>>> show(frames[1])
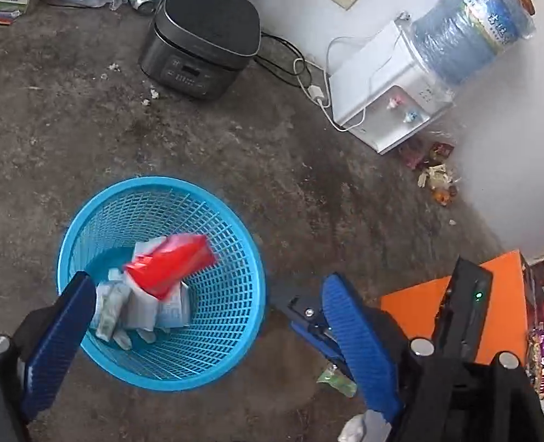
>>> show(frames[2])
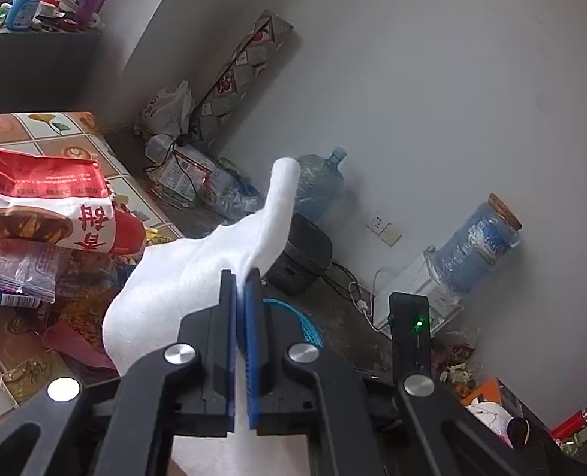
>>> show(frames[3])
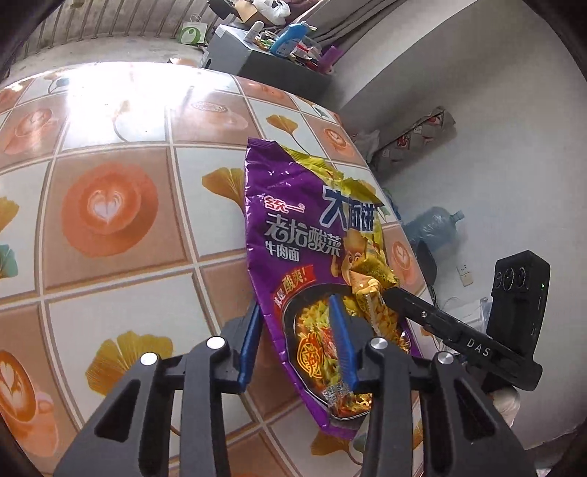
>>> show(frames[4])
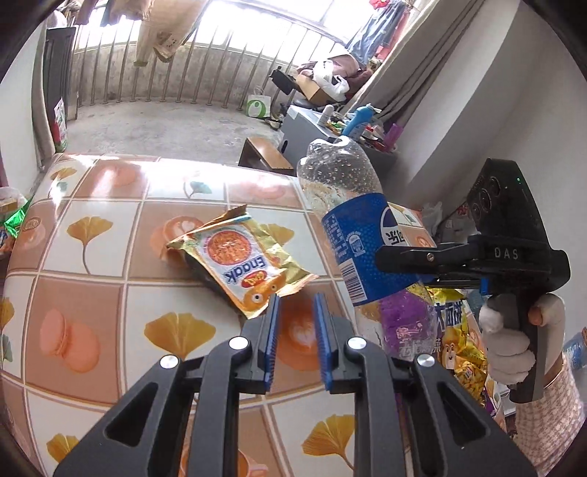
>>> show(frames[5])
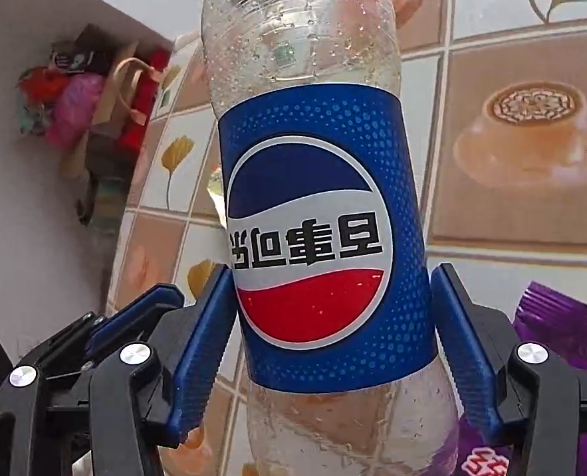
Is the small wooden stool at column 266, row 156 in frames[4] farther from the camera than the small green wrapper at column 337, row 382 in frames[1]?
Yes.
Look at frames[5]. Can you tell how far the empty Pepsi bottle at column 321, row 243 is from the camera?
10.2 cm.
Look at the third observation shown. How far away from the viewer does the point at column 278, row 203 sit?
14.5 cm.
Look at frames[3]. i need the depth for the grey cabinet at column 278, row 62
68.6 cm.
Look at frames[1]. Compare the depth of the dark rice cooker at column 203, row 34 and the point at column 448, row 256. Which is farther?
The point at column 448, row 256.
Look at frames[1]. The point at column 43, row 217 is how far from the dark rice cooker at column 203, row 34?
46.4 cm.
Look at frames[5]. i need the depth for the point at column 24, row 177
126.4 cm.
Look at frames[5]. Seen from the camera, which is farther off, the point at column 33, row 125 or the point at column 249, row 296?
The point at column 33, row 125.
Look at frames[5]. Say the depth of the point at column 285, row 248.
10.5 cm.
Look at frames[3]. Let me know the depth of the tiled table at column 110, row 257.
9.3 cm.
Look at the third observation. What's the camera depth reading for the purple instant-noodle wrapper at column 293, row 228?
14.7 cm.
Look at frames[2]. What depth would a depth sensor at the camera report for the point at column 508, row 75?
139.7 cm.
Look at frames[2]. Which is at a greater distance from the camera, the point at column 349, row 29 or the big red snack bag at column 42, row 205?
The point at column 349, row 29.
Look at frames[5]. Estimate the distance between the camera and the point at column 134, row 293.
37.1 cm.
